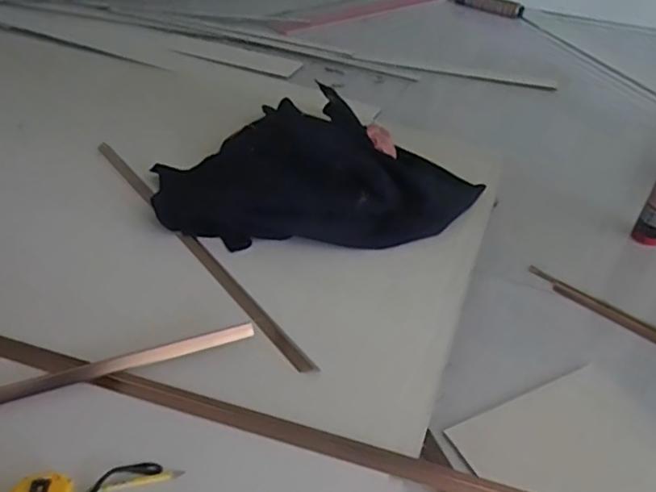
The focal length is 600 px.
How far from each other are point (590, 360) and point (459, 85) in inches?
42.25

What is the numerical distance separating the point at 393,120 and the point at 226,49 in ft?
1.817

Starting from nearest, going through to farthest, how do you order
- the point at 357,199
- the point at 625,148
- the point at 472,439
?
the point at 472,439 → the point at 357,199 → the point at 625,148

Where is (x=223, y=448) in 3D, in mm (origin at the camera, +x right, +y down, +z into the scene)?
(-123, 237, 704)

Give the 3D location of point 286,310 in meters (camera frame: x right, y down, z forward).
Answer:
(-0.062, 0.097, 0.894)

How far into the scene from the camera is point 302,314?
88.8cm

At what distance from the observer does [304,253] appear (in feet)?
3.252

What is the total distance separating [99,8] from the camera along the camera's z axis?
2.011 meters

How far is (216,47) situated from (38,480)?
4.854 ft

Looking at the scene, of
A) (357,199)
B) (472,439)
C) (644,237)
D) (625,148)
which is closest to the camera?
(472,439)

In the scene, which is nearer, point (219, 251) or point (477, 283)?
point (219, 251)

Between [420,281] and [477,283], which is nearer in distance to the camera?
[420,281]

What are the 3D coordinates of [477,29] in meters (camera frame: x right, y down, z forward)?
(0.505, -0.734, 2.034)

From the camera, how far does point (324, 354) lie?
826mm

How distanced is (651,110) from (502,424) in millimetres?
1255

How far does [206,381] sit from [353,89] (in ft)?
3.981

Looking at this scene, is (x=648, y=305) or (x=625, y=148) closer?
(x=648, y=305)

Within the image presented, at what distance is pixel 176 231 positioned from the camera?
98.3cm

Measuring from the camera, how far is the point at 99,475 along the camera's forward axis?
2.145 feet

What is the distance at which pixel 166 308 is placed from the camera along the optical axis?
3.420 ft

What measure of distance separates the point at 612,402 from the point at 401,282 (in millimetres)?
396

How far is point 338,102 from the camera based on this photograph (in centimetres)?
126.0

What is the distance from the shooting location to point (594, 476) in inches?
34.62
